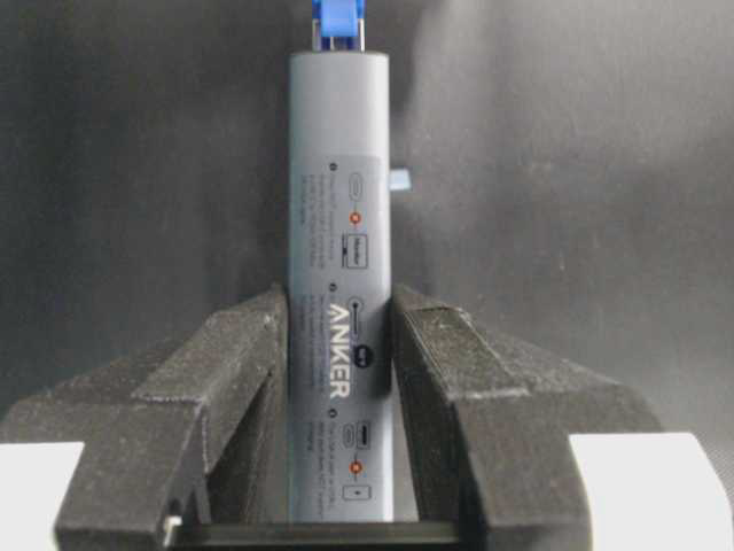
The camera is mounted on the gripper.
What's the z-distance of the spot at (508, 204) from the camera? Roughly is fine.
It's 192mm away.
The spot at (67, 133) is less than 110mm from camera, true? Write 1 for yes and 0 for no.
0
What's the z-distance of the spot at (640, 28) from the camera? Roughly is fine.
Roughly 189mm from the viewpoint.
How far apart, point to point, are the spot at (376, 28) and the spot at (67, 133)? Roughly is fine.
Just about 83mm.
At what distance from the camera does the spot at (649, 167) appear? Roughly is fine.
Looks like 193mm.
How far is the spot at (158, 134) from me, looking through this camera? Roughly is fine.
Its depth is about 186mm.
